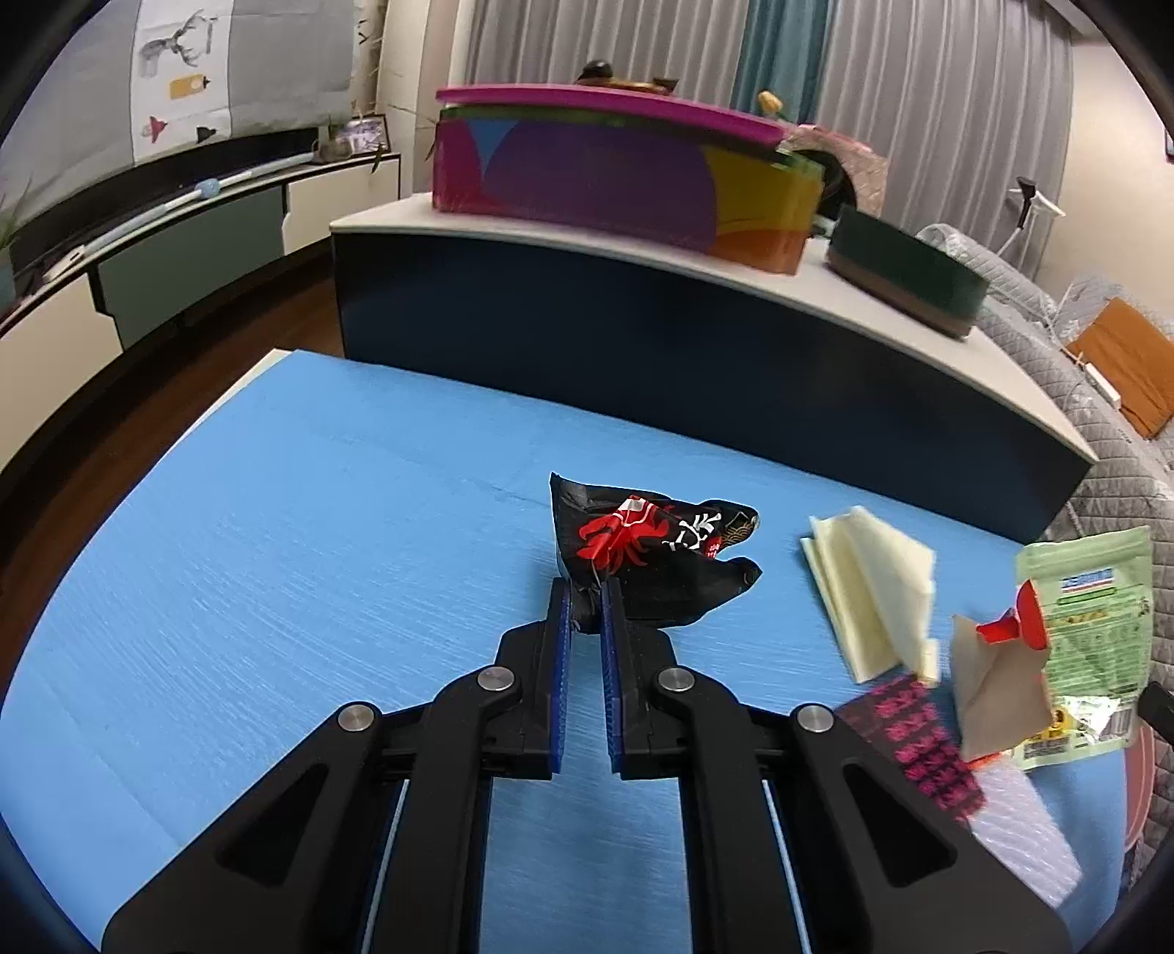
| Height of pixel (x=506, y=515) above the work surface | 0.0 cm |
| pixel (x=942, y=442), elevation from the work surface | 5.2 cm |
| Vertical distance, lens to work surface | 15.4 cm |
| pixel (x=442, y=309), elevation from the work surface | 4.5 cm |
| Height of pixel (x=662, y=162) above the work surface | 14.6 cm |
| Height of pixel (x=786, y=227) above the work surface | 12.8 cm |
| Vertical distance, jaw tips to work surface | 4.0 cm |
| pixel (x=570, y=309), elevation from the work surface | 6.0 cm |
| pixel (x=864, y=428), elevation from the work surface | 4.1 cm |
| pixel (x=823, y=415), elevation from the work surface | 4.0 cm |
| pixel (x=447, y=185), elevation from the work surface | 11.6 cm |
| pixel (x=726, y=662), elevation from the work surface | 0.0 cm |
